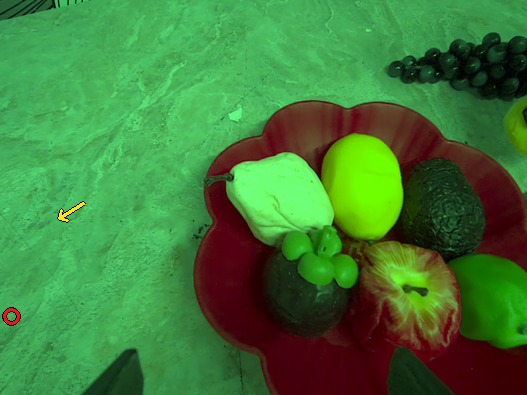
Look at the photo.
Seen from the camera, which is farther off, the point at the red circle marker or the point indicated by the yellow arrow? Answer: point indicated by the yellow arrow
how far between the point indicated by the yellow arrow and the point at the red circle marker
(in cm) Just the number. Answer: 7.7
